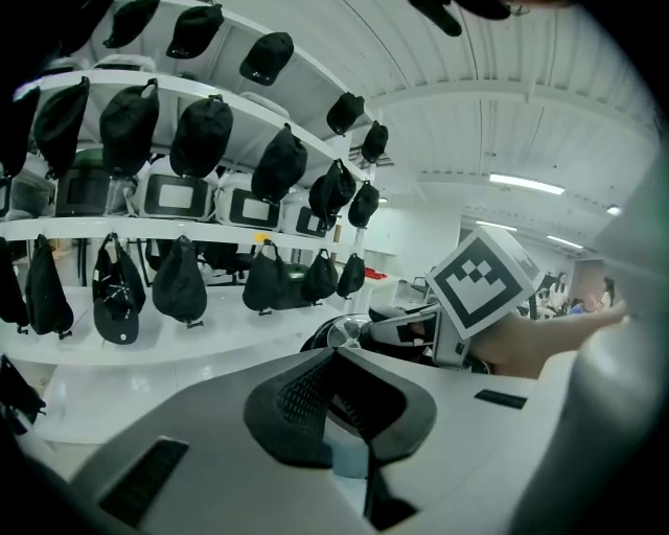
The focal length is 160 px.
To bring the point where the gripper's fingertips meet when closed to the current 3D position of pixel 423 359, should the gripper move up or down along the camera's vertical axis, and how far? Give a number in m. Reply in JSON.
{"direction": "down", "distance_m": 0.067}

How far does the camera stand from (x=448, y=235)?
356.3 cm

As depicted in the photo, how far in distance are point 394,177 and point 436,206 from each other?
142.8 centimetres

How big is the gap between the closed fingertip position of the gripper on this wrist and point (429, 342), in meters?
0.095

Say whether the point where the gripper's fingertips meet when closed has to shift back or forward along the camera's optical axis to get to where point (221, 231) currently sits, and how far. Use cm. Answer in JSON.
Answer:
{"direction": "forward", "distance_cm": 30.6}

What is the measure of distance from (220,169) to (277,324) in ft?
3.427

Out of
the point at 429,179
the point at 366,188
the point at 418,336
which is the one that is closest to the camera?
the point at 418,336

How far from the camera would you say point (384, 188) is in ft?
13.960

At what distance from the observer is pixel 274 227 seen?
0.728 meters

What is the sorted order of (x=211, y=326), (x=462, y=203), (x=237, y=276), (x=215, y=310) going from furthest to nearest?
(x=462, y=203) → (x=237, y=276) → (x=215, y=310) → (x=211, y=326)

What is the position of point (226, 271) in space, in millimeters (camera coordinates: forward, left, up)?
(1480, 1112, -19)

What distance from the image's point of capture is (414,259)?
404.1 centimetres

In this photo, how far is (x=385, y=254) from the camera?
4493 mm

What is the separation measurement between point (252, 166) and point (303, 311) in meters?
0.977

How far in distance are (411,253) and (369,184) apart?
3.852m

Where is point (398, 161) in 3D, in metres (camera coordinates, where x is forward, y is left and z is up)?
(2.364, -1.173, 1.915)

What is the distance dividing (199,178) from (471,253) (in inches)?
22.95

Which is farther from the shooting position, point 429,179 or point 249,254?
point 429,179

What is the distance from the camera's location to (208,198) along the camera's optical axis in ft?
1.617

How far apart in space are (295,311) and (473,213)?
5.334m

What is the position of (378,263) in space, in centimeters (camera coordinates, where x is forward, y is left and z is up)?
(460.1, -138.2, 16.4)

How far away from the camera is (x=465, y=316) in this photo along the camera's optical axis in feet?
0.317

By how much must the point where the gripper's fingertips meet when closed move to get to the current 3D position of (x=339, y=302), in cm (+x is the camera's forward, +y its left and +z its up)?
(90.1, -3.5, -16.2)

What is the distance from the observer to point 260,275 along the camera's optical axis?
0.478 meters

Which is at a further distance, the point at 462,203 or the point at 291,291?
the point at 462,203

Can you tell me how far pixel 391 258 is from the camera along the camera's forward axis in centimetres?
440.4

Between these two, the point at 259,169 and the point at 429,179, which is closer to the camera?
the point at 259,169
